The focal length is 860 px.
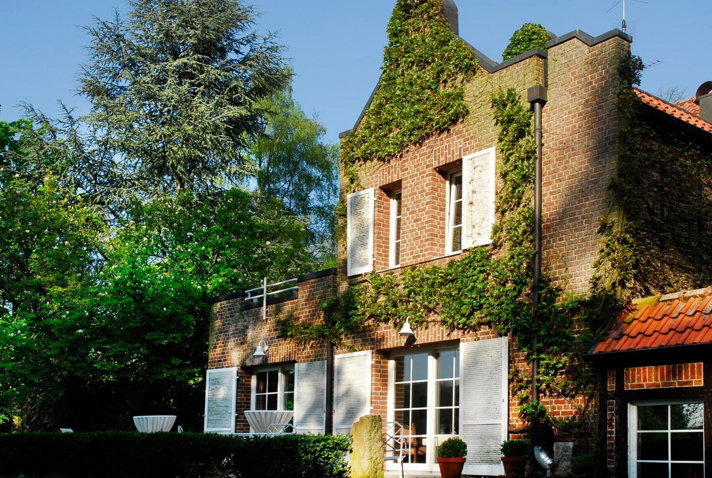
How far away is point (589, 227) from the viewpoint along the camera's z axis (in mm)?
10690

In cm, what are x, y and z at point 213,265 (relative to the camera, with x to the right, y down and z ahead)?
(-370, 69, 2230)

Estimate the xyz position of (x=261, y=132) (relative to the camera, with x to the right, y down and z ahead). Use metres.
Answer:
(-3.26, -3.68, 29.66)

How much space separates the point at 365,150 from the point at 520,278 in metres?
4.42

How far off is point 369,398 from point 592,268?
179 inches

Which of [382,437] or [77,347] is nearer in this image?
[382,437]

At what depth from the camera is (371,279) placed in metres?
14.0

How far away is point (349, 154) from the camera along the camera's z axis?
49.7 feet

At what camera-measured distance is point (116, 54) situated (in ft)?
94.9

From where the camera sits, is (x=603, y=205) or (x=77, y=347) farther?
(x=77, y=347)

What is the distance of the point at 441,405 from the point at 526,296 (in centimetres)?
240

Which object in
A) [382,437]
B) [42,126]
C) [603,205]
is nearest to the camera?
[603,205]

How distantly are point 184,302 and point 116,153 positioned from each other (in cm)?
877

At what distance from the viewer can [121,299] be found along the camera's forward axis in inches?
773

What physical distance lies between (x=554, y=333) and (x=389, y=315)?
11.1ft

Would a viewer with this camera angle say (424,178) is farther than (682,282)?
Yes

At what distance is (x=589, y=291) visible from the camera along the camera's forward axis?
10.5m

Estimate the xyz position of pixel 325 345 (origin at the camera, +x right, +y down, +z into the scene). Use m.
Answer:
(-0.52, 1.85, 14.88)

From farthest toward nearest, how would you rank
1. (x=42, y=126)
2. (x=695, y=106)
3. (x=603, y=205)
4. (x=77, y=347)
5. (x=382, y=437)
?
(x=42, y=126)
(x=77, y=347)
(x=695, y=106)
(x=382, y=437)
(x=603, y=205)

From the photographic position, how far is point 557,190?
1125 cm

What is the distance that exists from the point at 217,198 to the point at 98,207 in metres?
3.62

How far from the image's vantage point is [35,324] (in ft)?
66.5

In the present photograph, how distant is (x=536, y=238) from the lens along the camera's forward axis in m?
11.2
